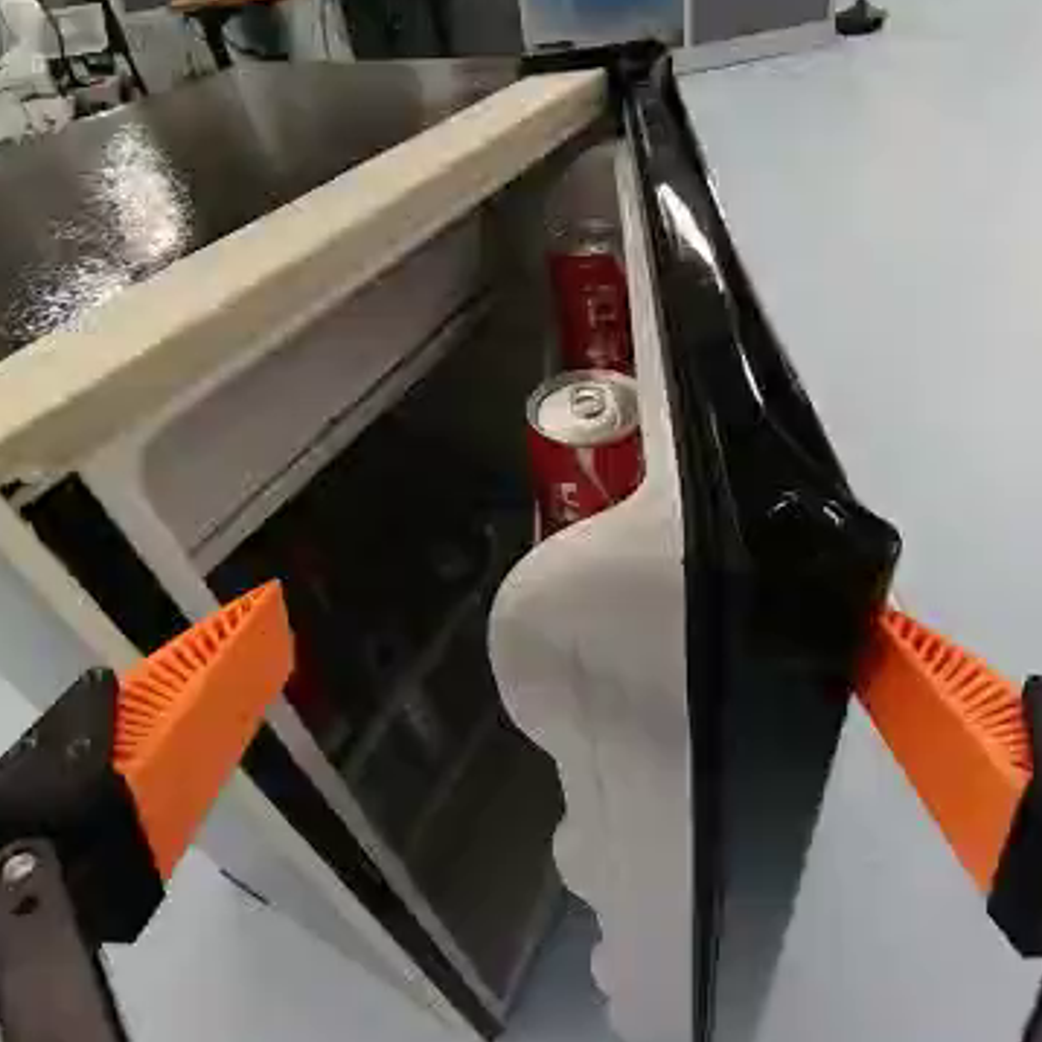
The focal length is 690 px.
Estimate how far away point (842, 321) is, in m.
1.679
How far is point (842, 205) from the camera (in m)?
2.201
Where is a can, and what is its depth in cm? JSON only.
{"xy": [586, 251], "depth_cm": 53.1}
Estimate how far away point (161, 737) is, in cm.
12.3
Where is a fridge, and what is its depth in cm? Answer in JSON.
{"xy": [211, 339], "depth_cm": 24.8}
